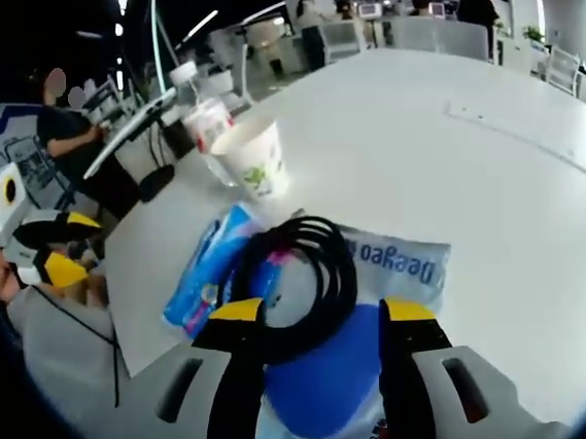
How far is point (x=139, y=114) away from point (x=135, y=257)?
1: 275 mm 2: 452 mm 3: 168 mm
1

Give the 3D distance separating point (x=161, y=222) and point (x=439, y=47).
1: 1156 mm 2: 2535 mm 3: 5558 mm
2

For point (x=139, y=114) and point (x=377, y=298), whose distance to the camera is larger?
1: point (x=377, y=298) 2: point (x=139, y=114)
2

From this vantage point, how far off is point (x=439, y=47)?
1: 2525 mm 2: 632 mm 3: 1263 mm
3

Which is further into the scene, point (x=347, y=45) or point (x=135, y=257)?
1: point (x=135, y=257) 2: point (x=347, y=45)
2

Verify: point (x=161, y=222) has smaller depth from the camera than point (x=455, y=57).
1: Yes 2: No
1

